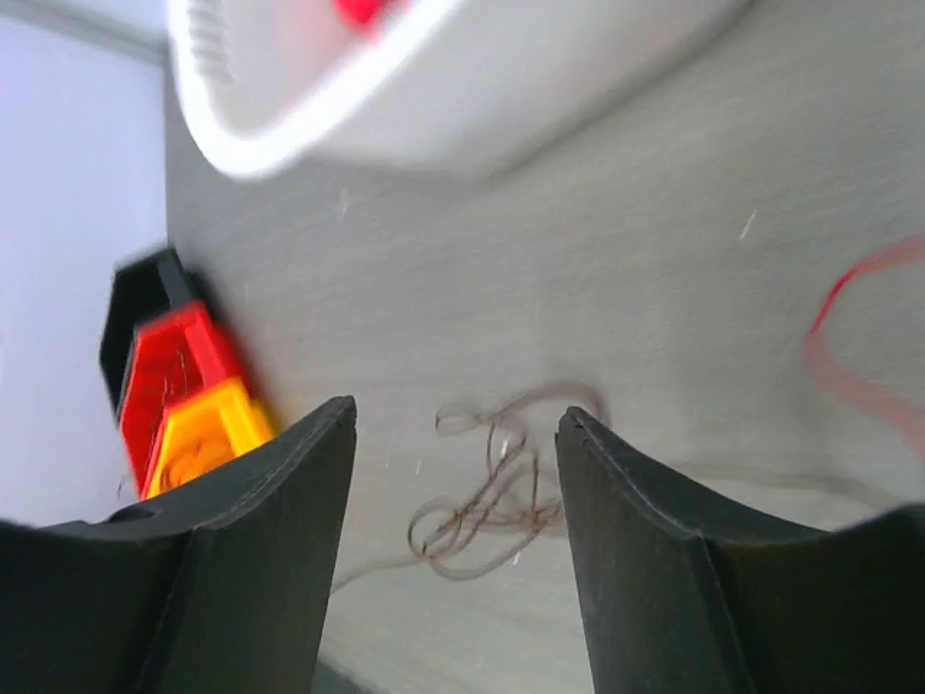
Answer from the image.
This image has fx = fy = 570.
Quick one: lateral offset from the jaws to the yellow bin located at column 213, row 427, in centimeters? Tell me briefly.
23.4 cm left, more or less.
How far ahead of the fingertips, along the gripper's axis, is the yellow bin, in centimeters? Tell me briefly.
19.8 cm more.
